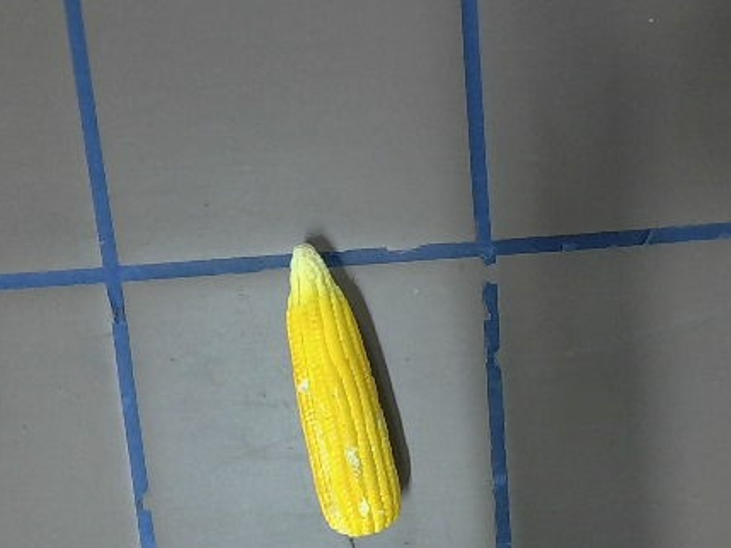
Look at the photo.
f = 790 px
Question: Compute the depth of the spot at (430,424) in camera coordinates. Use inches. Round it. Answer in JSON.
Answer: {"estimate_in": 20}

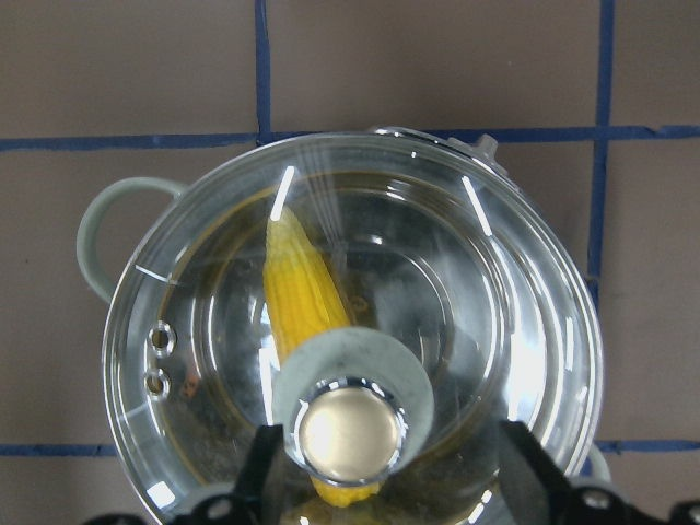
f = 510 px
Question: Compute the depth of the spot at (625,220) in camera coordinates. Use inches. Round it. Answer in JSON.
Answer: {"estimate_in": 14}

